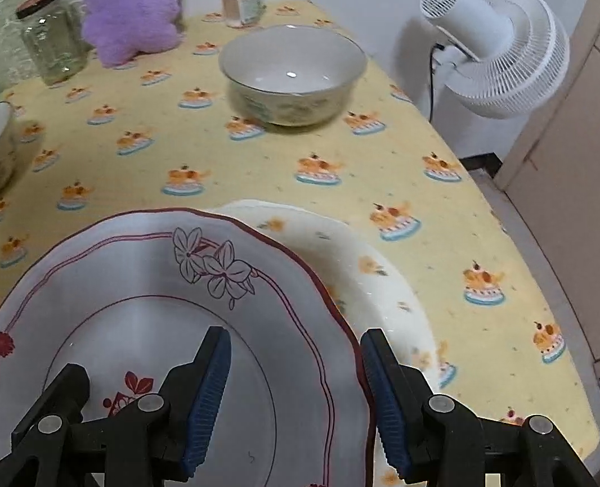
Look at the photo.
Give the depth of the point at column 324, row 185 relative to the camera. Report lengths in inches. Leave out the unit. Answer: 11.2
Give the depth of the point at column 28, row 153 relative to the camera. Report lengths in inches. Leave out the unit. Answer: 12.2
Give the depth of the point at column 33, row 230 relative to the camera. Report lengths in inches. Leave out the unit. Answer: 10.2
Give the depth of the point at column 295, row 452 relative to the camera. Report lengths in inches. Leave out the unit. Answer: 4.1
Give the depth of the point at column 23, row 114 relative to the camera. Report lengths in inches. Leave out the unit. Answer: 13.8
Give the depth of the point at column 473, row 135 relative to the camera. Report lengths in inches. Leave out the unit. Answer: 42.2
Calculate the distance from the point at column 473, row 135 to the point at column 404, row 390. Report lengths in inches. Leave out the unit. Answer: 48.2
